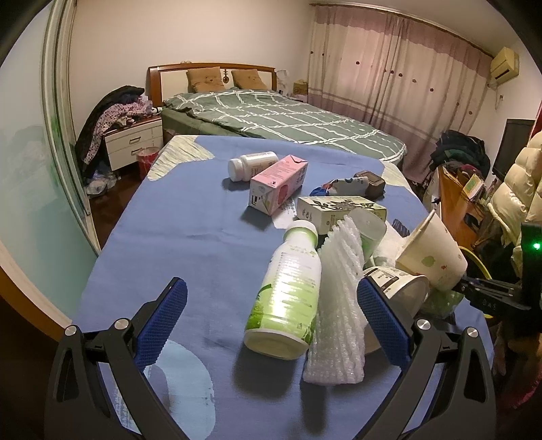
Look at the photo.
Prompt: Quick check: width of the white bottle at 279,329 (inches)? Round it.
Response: approx. 2 inches

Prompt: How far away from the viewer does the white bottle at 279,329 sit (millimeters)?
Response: approx. 130 millimeters

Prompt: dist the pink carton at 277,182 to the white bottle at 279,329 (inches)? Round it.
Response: approx. 8 inches

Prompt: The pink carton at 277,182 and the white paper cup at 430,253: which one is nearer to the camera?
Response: the white paper cup

